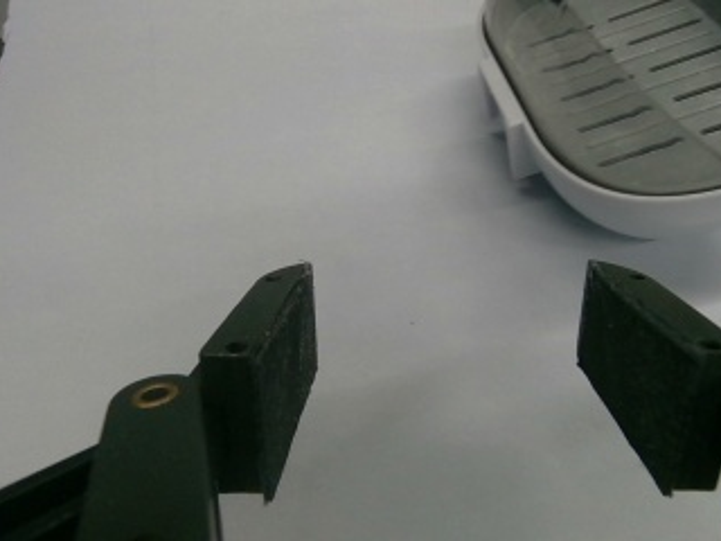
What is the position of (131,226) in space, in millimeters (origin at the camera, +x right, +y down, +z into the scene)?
(-81, -16, 181)

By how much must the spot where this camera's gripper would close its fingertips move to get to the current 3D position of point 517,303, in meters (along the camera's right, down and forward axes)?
(0.032, 0.003, 0.041)

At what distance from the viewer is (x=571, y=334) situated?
146 mm

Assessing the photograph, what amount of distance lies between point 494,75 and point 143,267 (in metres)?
0.14

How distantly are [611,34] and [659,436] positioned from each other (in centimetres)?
15.8

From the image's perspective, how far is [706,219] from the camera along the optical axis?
125 millimetres

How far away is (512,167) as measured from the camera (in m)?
0.16

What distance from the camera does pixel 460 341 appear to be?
14.7 centimetres

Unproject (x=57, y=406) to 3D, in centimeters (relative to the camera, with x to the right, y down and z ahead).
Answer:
(-8.5, 3.9, 14.5)

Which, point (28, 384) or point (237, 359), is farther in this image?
point (28, 384)

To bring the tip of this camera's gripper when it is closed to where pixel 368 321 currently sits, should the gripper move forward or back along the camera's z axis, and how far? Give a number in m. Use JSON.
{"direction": "forward", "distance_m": 0.041}

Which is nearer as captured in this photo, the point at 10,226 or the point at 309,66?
the point at 10,226

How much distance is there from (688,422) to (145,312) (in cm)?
14.8

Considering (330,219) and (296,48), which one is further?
(296,48)

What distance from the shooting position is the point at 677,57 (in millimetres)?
158

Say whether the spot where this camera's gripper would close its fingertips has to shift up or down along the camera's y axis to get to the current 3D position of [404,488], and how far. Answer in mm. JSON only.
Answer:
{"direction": "down", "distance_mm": 49}

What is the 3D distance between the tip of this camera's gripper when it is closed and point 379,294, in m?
0.05

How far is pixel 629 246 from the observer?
6.39 inches

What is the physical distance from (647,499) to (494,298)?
2.68 inches

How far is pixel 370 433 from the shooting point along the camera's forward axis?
0.13 metres

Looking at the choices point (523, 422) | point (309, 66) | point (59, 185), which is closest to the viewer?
point (523, 422)

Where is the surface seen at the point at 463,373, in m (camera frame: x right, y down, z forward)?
(0.030, 0.030, 0.141)

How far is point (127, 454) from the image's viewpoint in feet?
0.19

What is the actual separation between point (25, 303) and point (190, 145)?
0.08 m

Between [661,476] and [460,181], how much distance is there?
13.1 cm

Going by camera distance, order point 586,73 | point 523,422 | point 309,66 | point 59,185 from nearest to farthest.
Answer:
point 523,422 < point 586,73 < point 59,185 < point 309,66

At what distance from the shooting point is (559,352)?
0.469 feet
